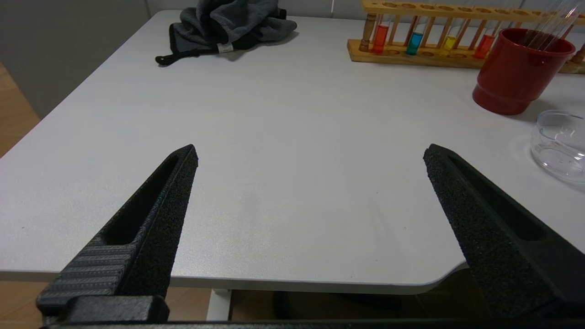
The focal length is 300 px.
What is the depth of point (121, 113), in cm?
35.8
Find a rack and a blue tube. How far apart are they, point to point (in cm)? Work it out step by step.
Rack: at (460, 58), depth ≈ 48.9 cm
Blue tube: at (417, 35), depth ≈ 48.4 cm
Offset in the image plane ≈ 8.2 cm
Depth offset = 48.9 - 48.4 = 0.5 cm
Total distance = √(offset in the image plane² + depth offset²) = √(8.2² + 0.5²) = 8.2 cm
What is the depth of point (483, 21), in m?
0.474
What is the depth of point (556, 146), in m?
0.340
